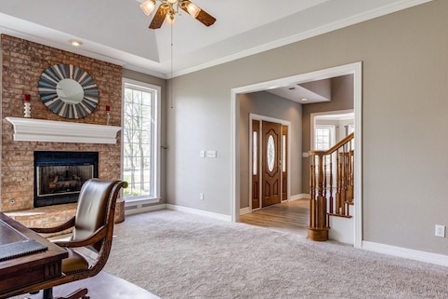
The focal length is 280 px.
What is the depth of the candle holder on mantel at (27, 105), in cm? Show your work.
Edge pixels: (26, 93), (27, 117)
Real size: about 36.2 cm
Size in pixels = sqrt((27 - 26)^2 + (117 - 93)^2) = 24 px
Depth = focal length * real size / size in pixels = 280 * 36.2 / 24 = 422.3 cm
